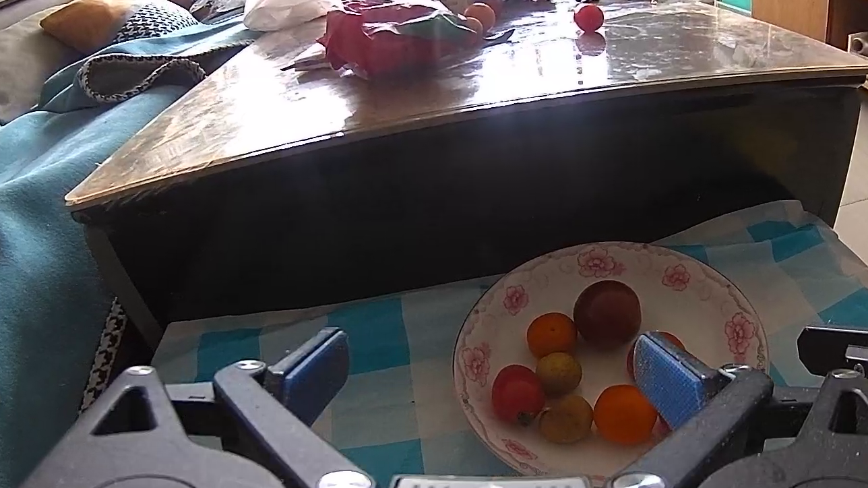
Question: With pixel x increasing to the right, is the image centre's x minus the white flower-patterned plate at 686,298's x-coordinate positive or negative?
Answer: negative

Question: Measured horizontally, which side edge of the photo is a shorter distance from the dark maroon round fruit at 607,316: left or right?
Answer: right

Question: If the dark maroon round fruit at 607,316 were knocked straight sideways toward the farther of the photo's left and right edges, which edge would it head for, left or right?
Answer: left

